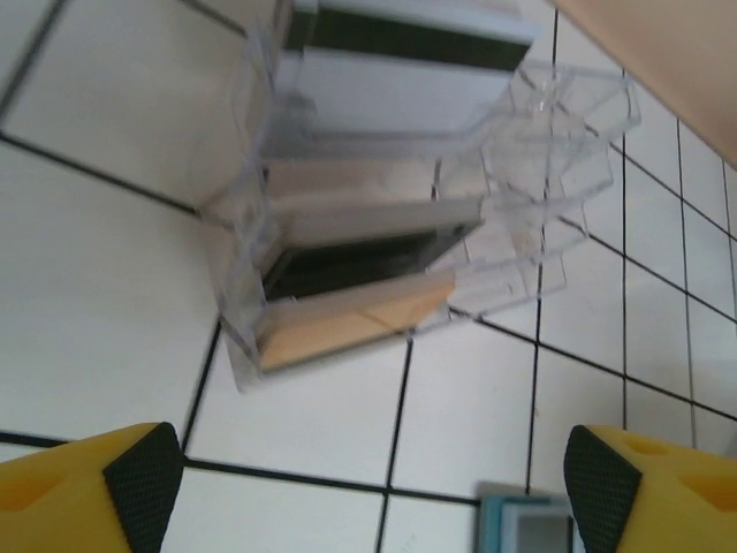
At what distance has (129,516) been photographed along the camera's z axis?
0.076 m

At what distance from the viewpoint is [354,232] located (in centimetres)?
14.7

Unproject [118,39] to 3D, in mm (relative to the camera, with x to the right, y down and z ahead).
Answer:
(-107, -103, 195)

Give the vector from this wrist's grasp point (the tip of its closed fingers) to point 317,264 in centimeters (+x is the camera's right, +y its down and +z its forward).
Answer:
(-1.8, -3.9, 6.0)

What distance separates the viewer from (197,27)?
0.705 ft

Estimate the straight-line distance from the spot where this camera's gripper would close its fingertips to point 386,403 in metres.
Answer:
0.139

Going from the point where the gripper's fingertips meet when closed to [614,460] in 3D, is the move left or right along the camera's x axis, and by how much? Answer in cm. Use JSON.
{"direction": "right", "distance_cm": 4.0}

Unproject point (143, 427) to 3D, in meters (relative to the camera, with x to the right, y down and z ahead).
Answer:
(-0.042, 0.028, 0.086)

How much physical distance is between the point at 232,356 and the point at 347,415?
0.204 ft

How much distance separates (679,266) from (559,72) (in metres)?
0.213

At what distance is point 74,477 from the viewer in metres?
0.069

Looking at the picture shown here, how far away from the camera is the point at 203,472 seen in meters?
0.180

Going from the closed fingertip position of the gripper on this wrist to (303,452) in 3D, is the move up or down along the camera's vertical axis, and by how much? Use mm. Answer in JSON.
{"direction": "down", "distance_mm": 43}

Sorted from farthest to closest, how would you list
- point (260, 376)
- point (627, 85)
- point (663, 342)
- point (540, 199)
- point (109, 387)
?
point (627, 85) > point (663, 342) > point (540, 199) > point (260, 376) > point (109, 387)

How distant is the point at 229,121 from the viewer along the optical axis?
21.4 centimetres

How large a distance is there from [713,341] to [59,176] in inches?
20.59

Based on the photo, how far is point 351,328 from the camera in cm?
18.3

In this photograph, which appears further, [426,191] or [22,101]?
[426,191]

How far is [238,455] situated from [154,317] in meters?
0.066

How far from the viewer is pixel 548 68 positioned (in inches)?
14.44

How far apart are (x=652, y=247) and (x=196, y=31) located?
0.394 m

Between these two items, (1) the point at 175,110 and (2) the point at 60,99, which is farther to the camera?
(1) the point at 175,110

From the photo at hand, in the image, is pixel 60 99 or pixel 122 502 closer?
pixel 122 502

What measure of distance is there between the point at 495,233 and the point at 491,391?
99mm

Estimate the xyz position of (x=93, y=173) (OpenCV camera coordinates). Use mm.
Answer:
(-109, -42, 180)

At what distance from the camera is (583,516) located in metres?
0.089

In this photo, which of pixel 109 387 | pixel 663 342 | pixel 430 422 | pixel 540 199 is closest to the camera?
pixel 109 387
